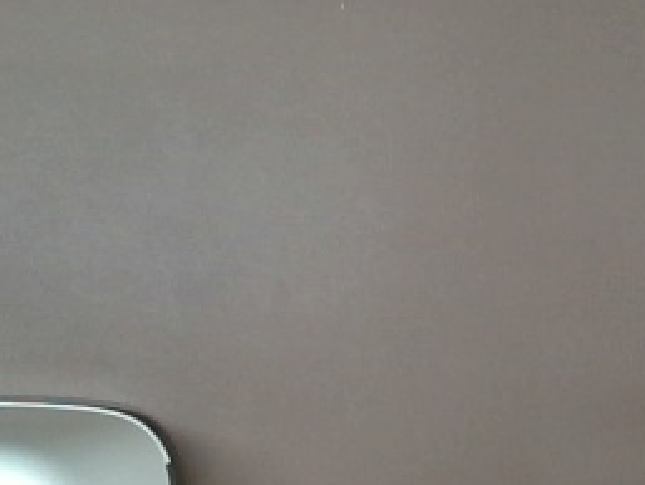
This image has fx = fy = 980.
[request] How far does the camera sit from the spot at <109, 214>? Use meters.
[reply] About 0.650 meters.
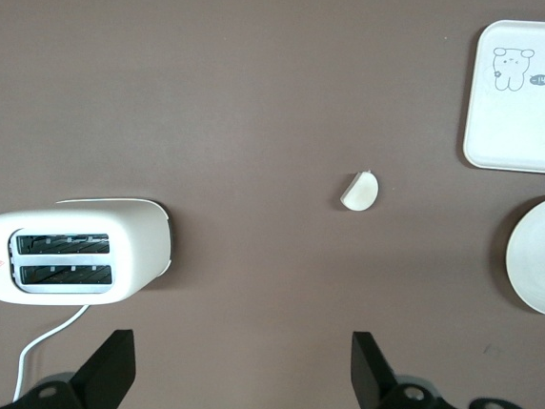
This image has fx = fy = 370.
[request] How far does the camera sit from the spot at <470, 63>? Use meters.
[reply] About 0.581 meters.
